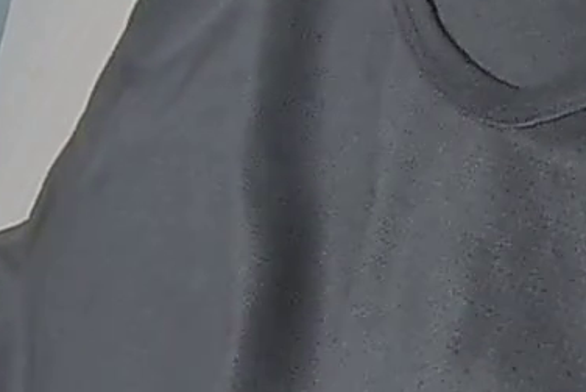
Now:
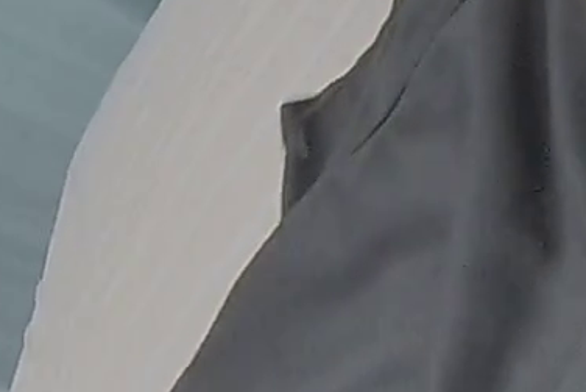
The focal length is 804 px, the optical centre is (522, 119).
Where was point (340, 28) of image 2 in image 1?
out of view
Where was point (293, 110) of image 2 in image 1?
out of view
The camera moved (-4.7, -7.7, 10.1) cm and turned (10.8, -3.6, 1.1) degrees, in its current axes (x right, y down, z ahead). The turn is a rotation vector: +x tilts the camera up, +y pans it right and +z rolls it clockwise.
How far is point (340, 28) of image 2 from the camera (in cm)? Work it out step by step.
Same point in image 1: out of view, so can't triangulate
Depth ≈ 42.1 cm
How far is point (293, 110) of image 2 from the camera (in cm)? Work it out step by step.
Same point in image 1: out of view, so can't triangulate
Depth ≈ 36.2 cm
